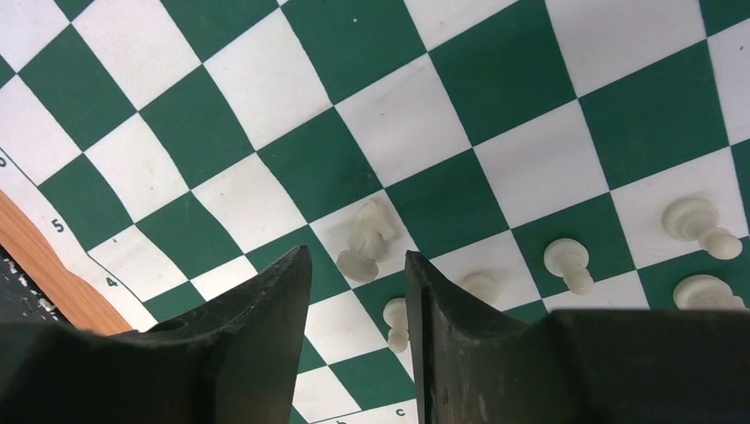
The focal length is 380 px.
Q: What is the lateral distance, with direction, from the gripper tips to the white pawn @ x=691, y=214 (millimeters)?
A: right 120 mm
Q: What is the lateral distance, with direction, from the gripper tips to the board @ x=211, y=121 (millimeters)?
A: left 57 mm
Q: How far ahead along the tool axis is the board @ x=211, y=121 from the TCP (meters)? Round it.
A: 0.04 m
